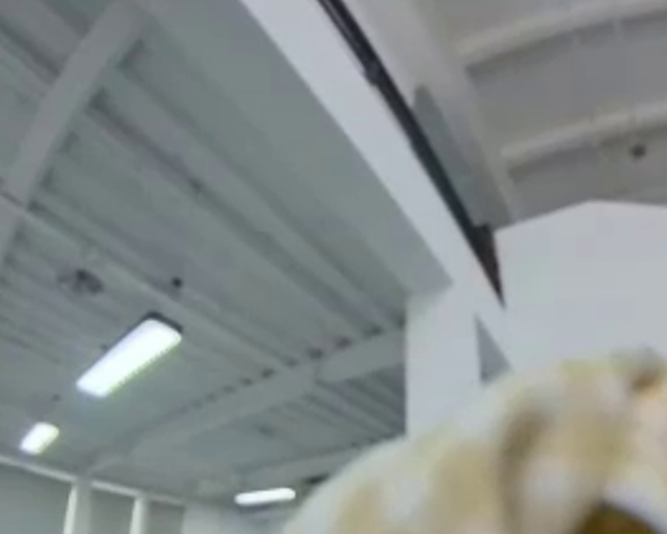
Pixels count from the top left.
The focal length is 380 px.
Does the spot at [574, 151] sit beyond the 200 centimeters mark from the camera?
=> yes
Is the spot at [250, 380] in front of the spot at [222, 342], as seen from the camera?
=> no
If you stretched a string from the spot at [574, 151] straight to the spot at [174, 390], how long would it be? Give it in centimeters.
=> 554 centimeters
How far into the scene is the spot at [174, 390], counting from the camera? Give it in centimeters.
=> 322 centimeters
